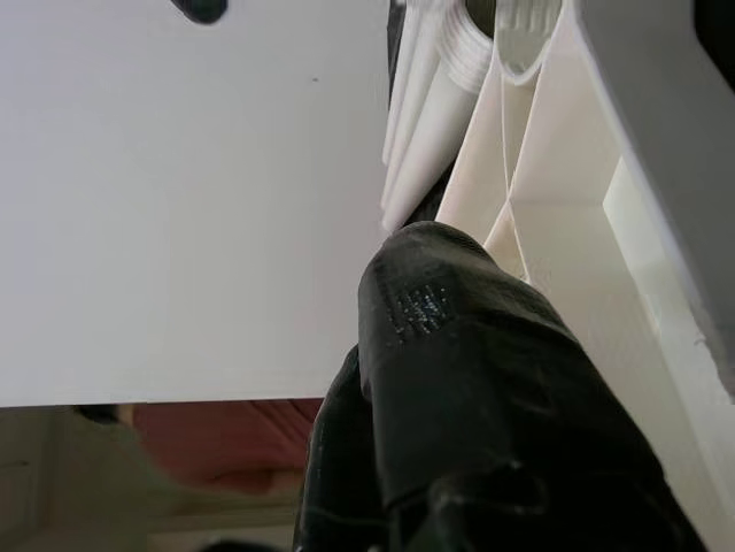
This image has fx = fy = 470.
Tell me how far into the scene the point at (542, 510) sits, measured from the camera. (in cm)

About 5.8 cm from the camera.

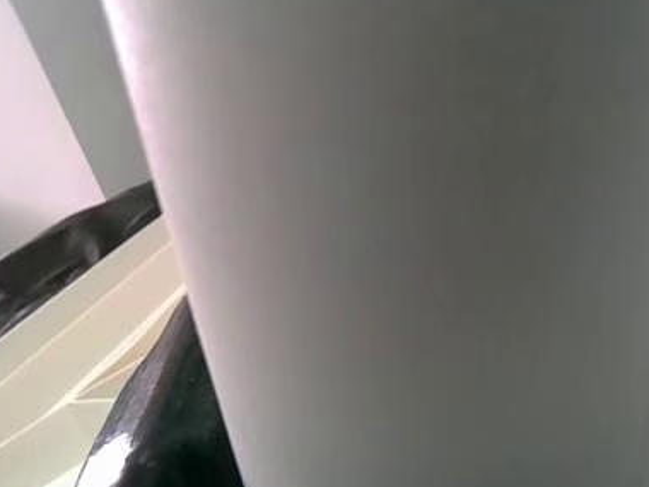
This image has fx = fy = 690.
Tell me how far into the scene the point at (91, 469) sits, measured from the camera. (in cm)

About 6.5 cm from the camera.

